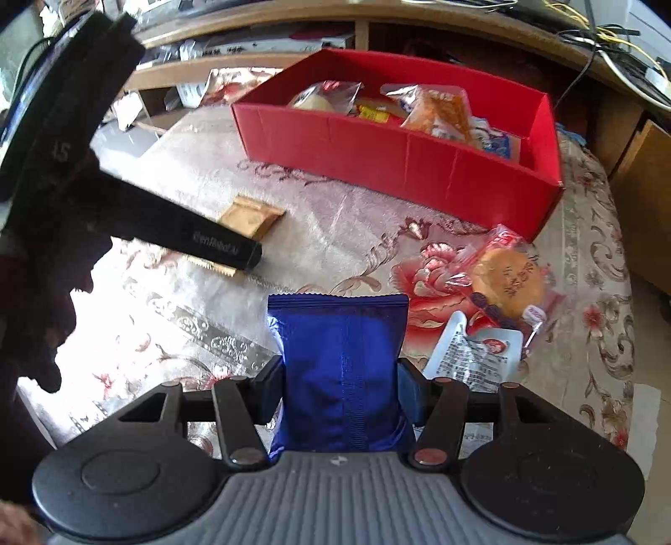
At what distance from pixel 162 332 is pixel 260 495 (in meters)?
0.204

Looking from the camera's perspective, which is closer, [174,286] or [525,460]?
[525,460]

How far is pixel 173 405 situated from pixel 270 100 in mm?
307

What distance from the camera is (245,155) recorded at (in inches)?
11.92

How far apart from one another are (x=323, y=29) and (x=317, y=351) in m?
0.508

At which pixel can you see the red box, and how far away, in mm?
(402, 154), 213 mm

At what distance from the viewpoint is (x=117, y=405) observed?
18.2 centimetres

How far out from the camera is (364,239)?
0.237m

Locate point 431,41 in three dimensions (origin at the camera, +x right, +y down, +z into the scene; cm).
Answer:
(13.9, -37.5, 34.1)

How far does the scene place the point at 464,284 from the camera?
0.195 metres

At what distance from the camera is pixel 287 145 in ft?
0.842

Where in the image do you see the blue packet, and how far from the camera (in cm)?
(341,369), 12.7 cm

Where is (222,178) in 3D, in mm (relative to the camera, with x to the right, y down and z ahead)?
(-117, -114, 286)

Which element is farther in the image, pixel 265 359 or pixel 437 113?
pixel 437 113

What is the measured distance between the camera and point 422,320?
0.202 m

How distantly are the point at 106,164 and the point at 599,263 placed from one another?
5.332ft

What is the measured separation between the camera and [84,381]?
0.629ft

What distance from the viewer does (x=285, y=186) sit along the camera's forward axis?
272 mm
